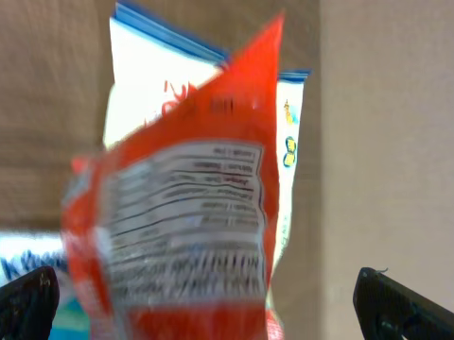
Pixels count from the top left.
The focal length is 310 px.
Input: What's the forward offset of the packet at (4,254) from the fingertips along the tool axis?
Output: About 0.8 inches.
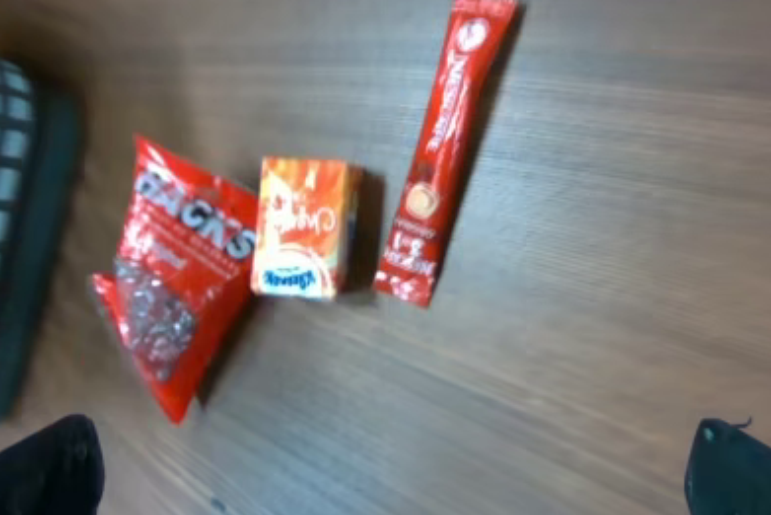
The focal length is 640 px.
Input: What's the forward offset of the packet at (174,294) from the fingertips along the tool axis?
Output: About 9.9 inches.
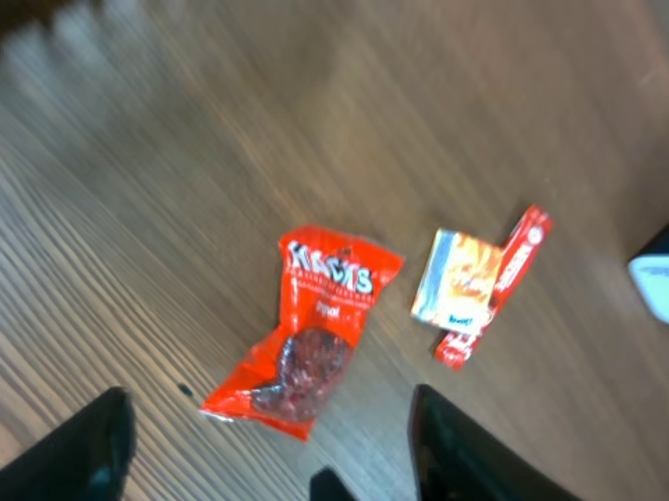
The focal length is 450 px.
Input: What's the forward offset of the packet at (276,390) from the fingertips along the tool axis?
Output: About 6.2 inches.
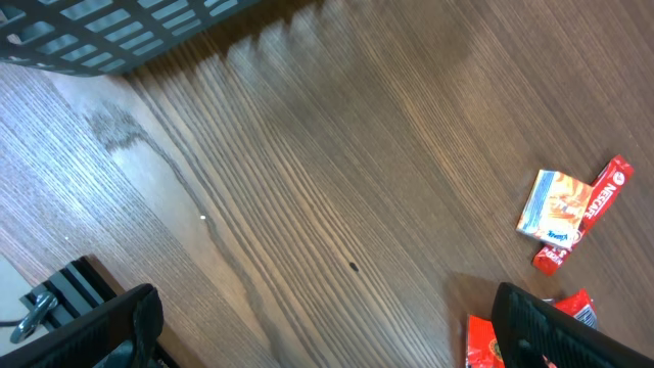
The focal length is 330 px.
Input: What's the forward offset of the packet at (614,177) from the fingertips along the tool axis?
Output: About 10.7 inches.
